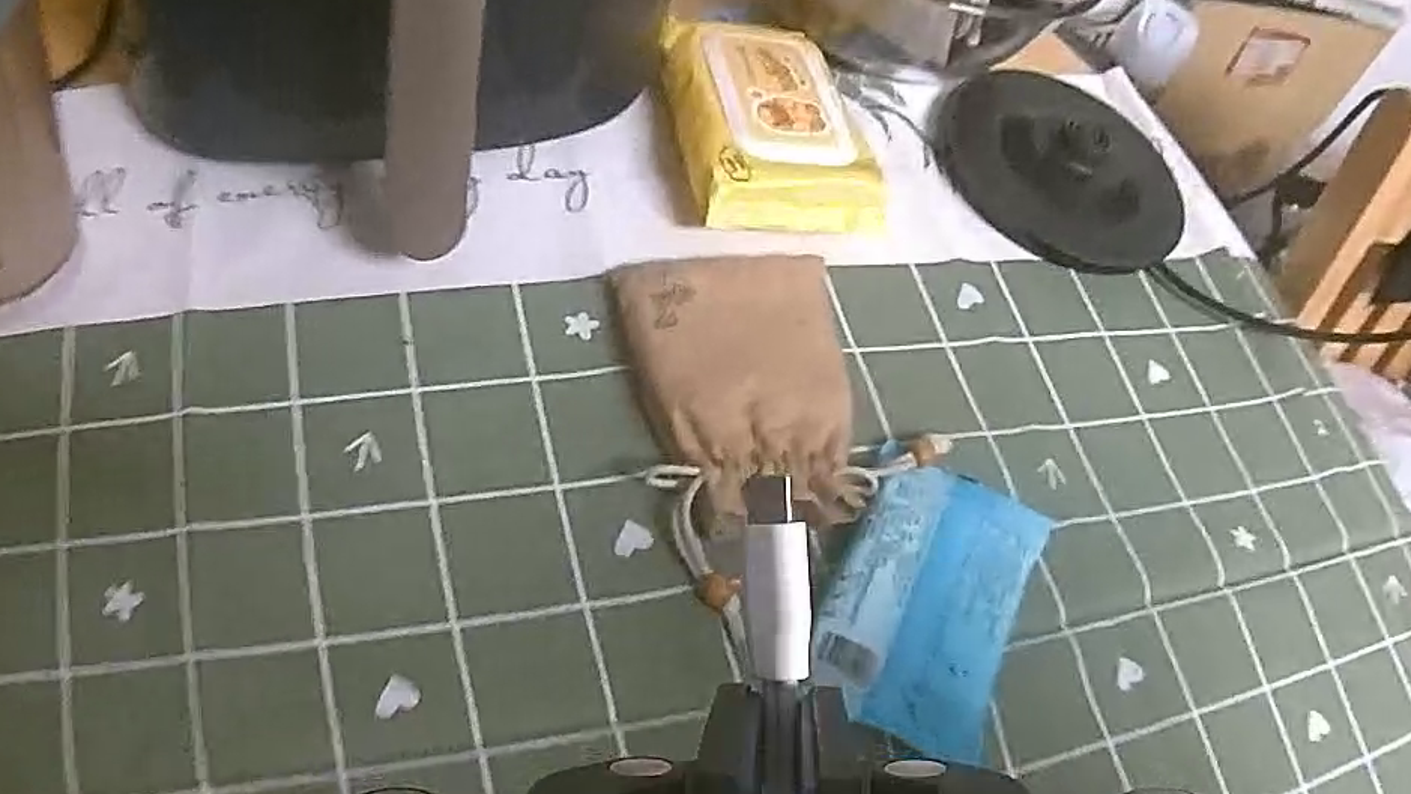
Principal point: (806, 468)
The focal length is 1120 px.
Along the camera axes (x right, y down, z forward), how far is the blue soft packet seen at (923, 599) from the camera in each direction? Give signed values in cm. -> [5.3, 5.4, 42.3]
